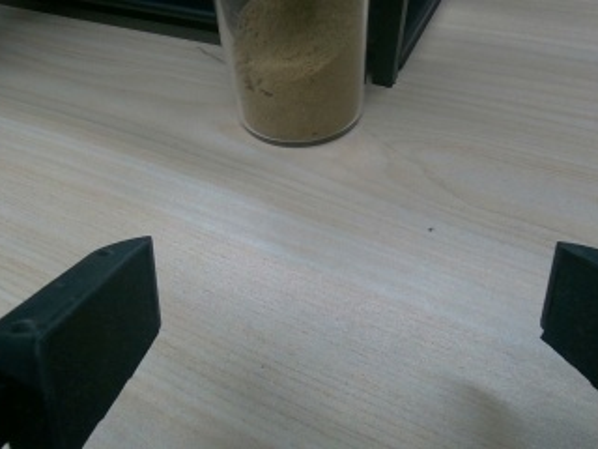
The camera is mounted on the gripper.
Q1. Tell me which of pixel (154,405) and pixel (402,96) sits nearer to the lens.
[A] pixel (154,405) [B] pixel (402,96)
A1. [A]

Q2. How far would I have to move to get from pixel (354,236) to pixel (305,88) in a straight line?
[A] 7 centimeters [B] 13 centimeters
A2. [A]

Q3. I want to know how far pixel (466,406) is from the camera.
[A] 8 centimeters [B] 11 centimeters
A3. [B]

Q4. How far from the camera would you say pixel (354,236) is?
[A] 15 centimeters [B] 29 centimeters
A4. [A]

